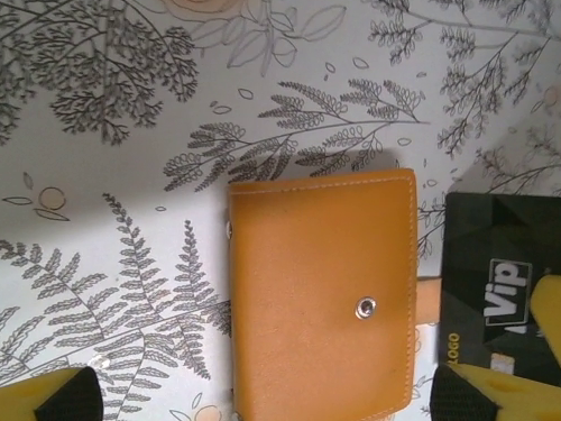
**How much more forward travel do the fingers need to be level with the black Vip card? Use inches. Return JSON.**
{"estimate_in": 3.5}

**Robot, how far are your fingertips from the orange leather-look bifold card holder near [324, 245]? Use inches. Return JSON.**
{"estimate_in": 2.9}

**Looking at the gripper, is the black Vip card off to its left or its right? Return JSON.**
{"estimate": "right"}

